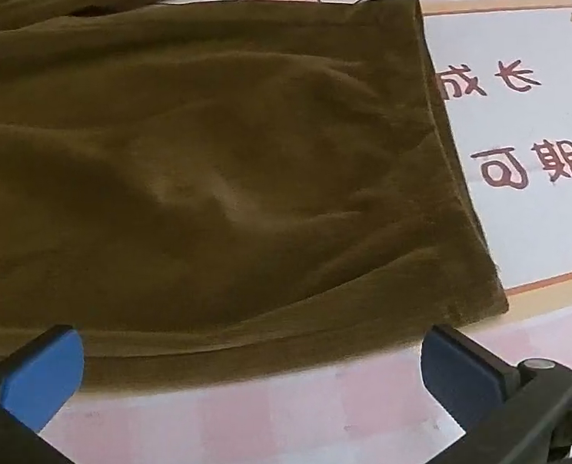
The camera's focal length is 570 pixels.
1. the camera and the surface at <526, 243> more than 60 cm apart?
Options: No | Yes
No
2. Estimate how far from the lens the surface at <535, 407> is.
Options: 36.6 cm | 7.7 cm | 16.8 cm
7.7 cm
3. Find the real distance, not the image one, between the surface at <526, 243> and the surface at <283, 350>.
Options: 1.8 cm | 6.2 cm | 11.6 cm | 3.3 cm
11.6 cm
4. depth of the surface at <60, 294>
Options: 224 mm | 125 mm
224 mm
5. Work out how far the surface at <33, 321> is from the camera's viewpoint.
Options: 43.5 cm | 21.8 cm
21.8 cm
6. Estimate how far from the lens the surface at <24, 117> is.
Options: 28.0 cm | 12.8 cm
28.0 cm
